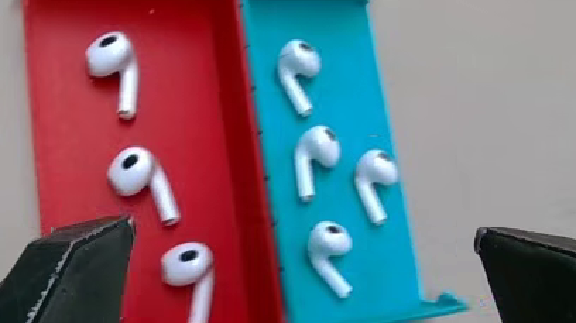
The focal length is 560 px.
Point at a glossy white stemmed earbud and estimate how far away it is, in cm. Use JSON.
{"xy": [133, 169], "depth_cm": 19.3}
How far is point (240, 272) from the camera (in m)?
0.207
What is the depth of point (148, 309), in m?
0.195
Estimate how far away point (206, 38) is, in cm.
22.6
